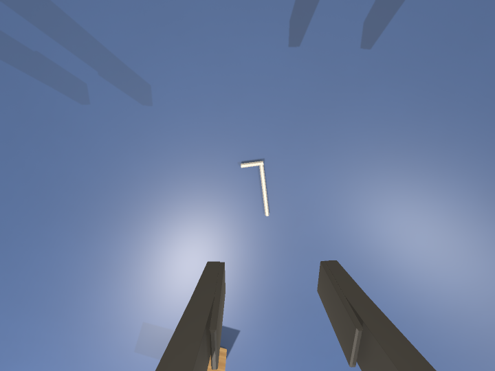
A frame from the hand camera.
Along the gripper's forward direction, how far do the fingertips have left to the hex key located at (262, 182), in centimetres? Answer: 9.6 centimetres
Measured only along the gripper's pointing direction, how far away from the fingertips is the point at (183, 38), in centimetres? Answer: 9.7 centimetres
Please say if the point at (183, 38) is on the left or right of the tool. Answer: left
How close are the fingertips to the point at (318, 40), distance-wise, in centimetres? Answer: 14.2 centimetres
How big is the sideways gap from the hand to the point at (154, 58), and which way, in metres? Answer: left: 0.066 metres
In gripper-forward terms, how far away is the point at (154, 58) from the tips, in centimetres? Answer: 9.8 centimetres
